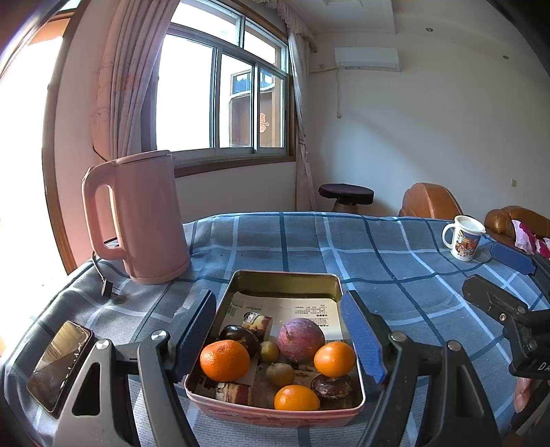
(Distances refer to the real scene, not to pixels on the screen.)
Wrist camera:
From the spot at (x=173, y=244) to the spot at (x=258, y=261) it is 16.5cm.
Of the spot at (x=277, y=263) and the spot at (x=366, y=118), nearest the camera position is the spot at (x=277, y=263).
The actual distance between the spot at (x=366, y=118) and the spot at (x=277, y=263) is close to 249.8cm.
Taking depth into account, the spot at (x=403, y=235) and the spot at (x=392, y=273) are 15.6cm apart.
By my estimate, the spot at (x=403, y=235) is 46.5cm from the camera.
